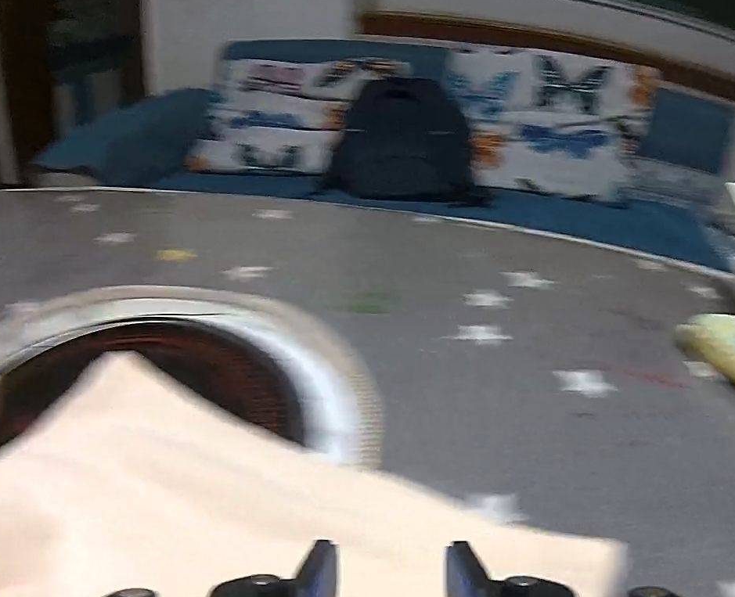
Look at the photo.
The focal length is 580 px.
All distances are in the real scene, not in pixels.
Checking: how far is point (506, 411) from point (12, 121)? Roughly is fine.
Around 2.8 metres
distance from point (23, 37) to point (234, 23)? Roughly is fine.
Around 1.2 metres
Check which of point (506, 411) and point (234, 23) is farther from the camera.
Point (234, 23)
Of point (54, 12) and point (23, 37), which lies nearer to the camera?
Point (23, 37)
Let me know whether point (179, 451) is farther from the camera than 0.37 metres.
No
In terms of distance from the camera, does point (12, 121) exceed point (190, 130)?
Yes
How long would a straight line from point (179, 451) to point (54, 12) be? Roughly is fine.
Around 3.8 metres
